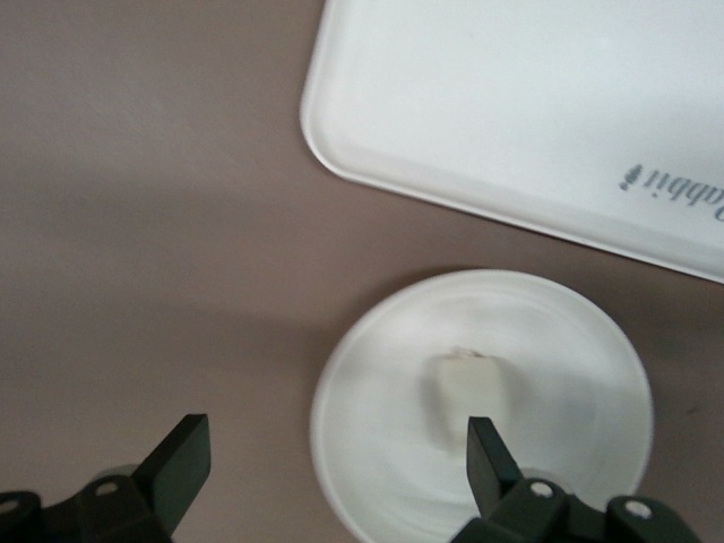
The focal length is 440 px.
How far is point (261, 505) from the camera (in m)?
0.293
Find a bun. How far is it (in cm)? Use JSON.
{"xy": [462, 393], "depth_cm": 27.2}
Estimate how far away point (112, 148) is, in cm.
25.5
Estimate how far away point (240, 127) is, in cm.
25.2
